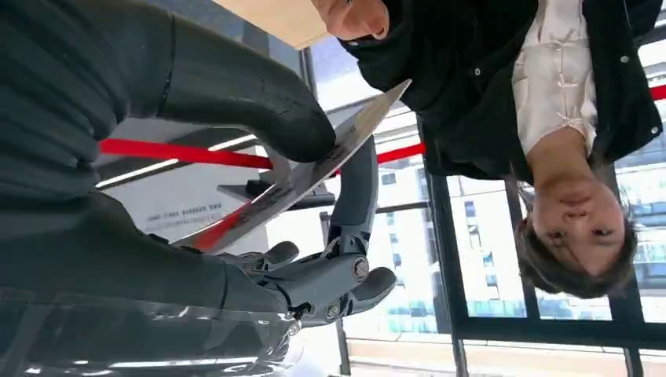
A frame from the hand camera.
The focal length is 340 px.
whats closer to the camera pixel x=104, y=180 or pixel x=239, y=181

pixel x=239, y=181

Any idea how far pixel x=104, y=180 is from pixel x=239, y=181?

238 cm

